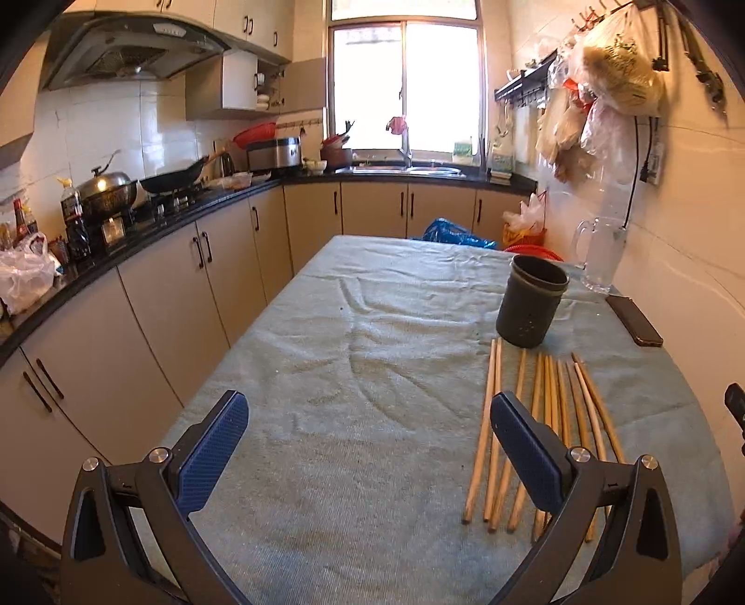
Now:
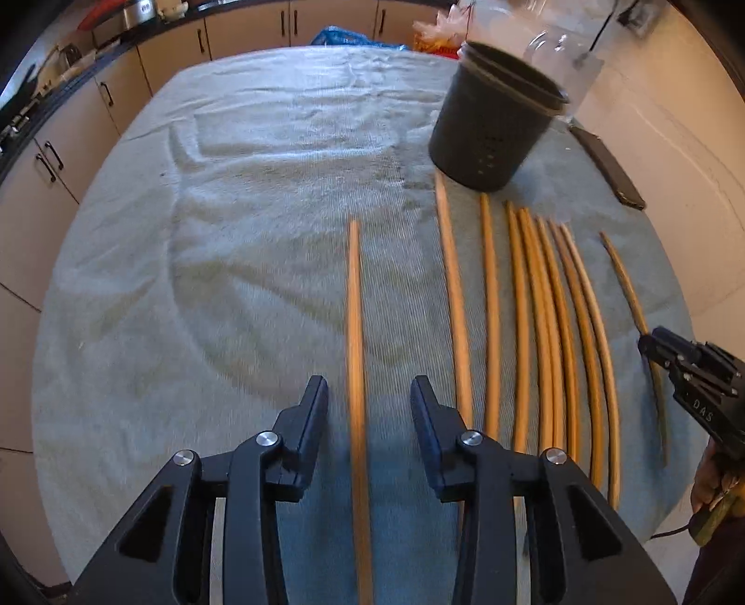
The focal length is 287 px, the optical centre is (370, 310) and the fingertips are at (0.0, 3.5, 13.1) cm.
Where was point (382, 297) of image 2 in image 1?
[460, 390]
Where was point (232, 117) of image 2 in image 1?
[382, 287]
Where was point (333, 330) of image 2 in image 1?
[435, 399]
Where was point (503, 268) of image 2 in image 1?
[527, 387]
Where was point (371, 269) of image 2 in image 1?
[456, 378]
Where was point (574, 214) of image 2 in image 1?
[591, 358]
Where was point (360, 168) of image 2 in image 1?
[457, 332]
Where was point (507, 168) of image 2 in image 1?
[539, 334]
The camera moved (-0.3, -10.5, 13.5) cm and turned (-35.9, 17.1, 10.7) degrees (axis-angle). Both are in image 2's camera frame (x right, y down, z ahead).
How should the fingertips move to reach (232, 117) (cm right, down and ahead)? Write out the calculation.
Match in image 1: (382, 287)
Lens distortion: too large to triangulate
Depth by eye ≈ 20.6 cm
Right of the camera ≈ -13.4 cm
Down from the camera ≈ -18.7 cm
From the fingertips = (right, down, depth) − fingertips = (-13.4, -18.7, 20.6) − (0.0, 3.5, 13.1) = (-13.4, -22.2, 7.5) cm
Is that point where the fingertips would close? no
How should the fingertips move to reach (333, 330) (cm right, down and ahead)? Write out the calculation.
Match in image 1: (435, 399)
Lens distortion: small
With the camera's turn undone = (435, 399) rotated by (35.9, -17.1, -10.7) degrees = (344, 207)
Parallax in y = 207 − 330 = -123 px
Pixels from centre = 207 − 310 = -103 px
Depth = (focal length × move down − pixels from centre × move ahead) / parallax = (287 × (-10.5) − (-103) × 13.5) / (-123) = (-3013.5 − (-1390.5)) / (-123) = -1623 / (-123) = 13.2 cm
Right of the camera = (x − centre x) × depth / focal length = (333 − 370) × 13.2 / 287 = -1.7 cm
Down from the camera = (y − centre y) × depth / focal length = (330 − 310) × 13.2 / 287 = 0.9 cm
From the fingertips = (right, down, depth) − fingertips = (-1.7, 0.9, 13.2) − (0.0, 3.5, 13.1) = (-1.7, -2.6, 0.1) cm
Is that point where the fingertips would close? no
